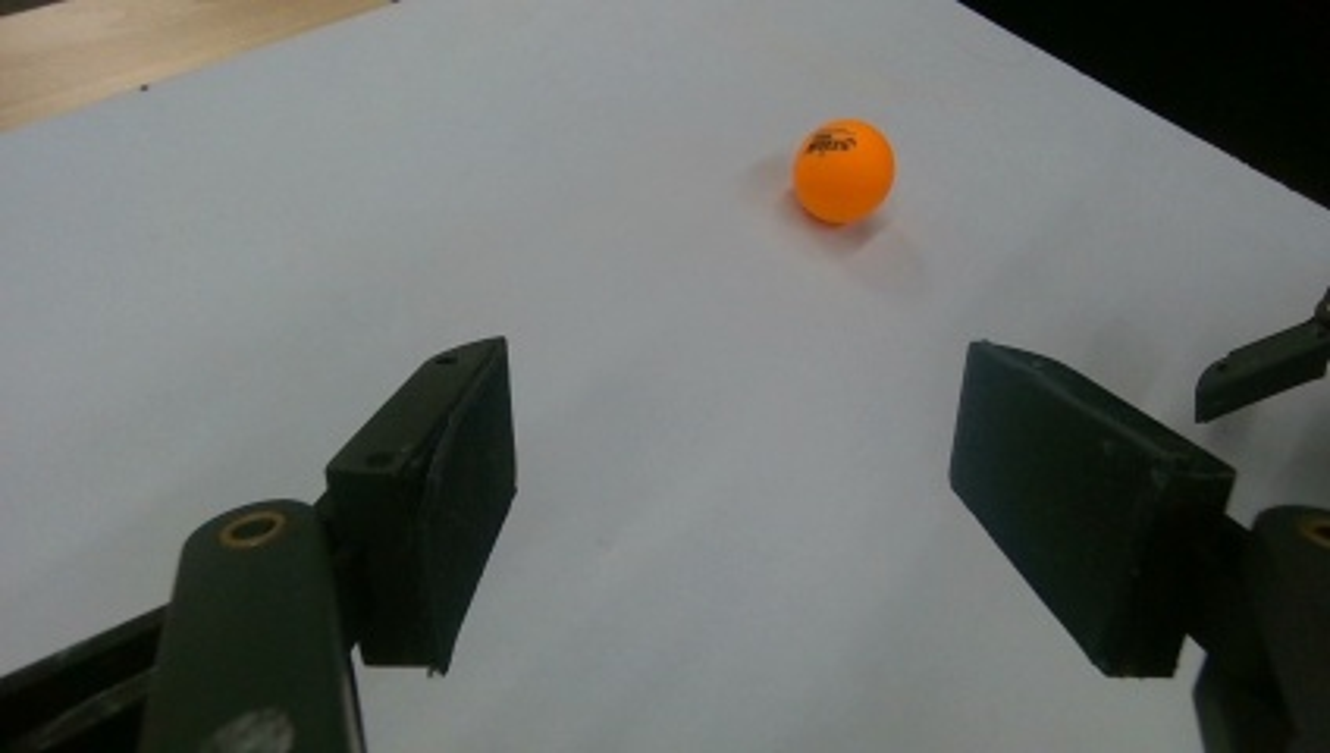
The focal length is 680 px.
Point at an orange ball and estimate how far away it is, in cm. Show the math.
Position in the image: (848, 158)
Edge pixels: (843, 120), (843, 224)
Size in the image = 224 - 120 = 104 px
Actual size ≈ 3.9 cm
Depth = focal length × actual size / size in the image = 680 × 3.9 / 104 = 25.5 cm
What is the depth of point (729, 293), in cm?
25.6
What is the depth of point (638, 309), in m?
0.245
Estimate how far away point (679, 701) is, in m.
0.178
